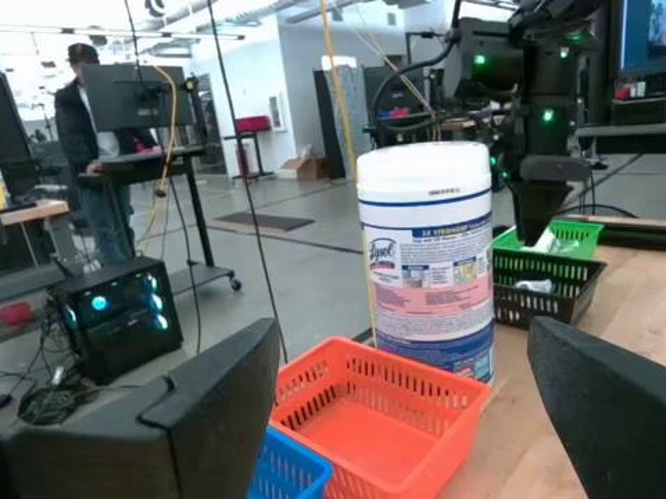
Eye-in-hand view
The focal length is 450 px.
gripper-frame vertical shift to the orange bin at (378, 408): down: 196 mm
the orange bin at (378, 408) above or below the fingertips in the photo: below
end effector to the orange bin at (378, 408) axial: 215 mm
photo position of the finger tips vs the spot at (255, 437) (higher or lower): higher
